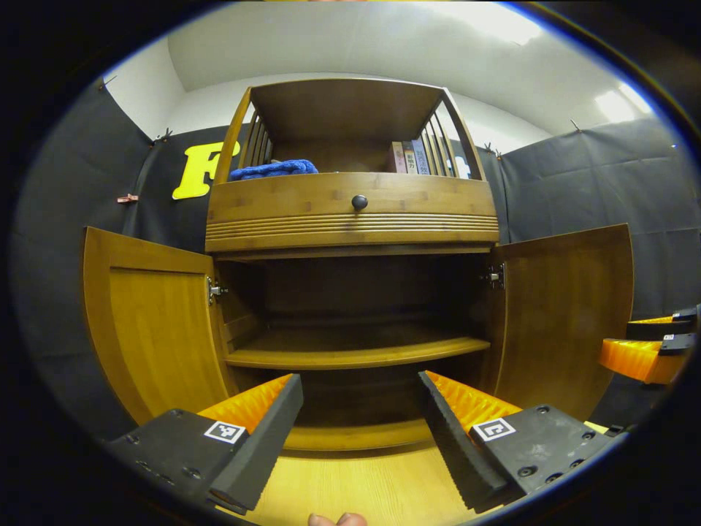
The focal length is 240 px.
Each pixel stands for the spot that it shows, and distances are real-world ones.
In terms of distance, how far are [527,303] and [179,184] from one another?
4.050ft

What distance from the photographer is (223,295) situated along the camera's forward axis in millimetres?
429

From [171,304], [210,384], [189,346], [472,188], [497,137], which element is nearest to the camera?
[171,304]

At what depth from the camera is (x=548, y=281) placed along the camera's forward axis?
263 mm

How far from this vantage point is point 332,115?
0.668m

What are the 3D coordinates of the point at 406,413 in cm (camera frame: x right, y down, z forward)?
(16.4, 50.9, 54.9)

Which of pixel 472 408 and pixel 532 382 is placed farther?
pixel 532 382

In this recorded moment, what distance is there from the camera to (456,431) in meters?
0.065

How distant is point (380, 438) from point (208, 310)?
538 mm

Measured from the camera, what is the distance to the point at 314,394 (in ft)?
2.356

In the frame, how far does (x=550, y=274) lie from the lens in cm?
26.0

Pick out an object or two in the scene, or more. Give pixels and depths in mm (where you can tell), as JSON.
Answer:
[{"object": "pale wood floor", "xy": [358, 482]}, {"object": "double-door shoe cabinet", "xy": [353, 219], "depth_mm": 396}]

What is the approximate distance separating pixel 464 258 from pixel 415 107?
0.594 meters

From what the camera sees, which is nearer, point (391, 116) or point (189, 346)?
point (189, 346)

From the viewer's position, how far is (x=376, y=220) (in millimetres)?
398

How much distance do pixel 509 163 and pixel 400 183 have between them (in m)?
1.291

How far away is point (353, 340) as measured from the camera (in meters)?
0.538

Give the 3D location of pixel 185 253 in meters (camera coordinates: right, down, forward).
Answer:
(-0.243, -0.016, 0.281)
